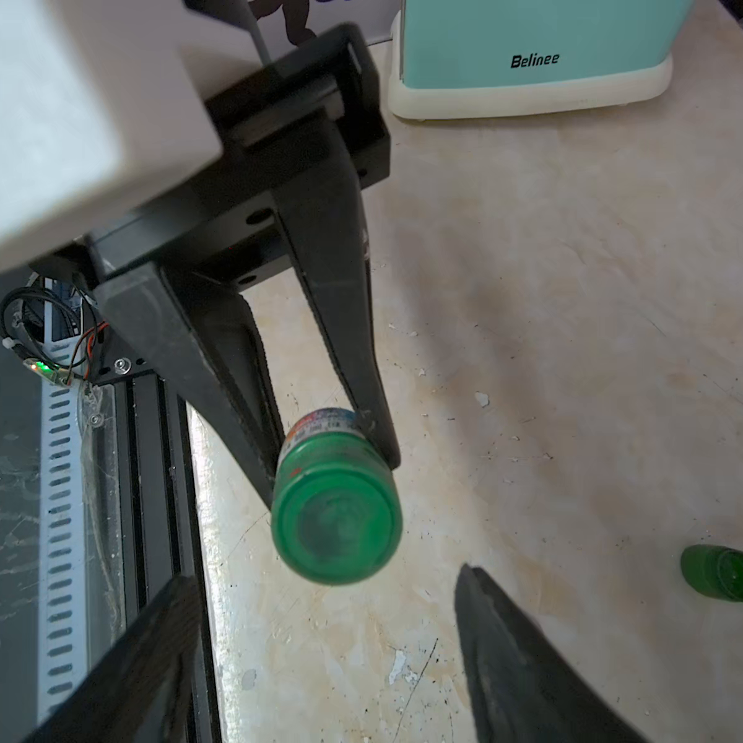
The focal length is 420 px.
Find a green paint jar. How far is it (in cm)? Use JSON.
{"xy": [337, 506], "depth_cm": 10.2}
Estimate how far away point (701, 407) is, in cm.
35.0
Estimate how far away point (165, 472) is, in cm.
36.7
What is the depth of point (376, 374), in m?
0.114
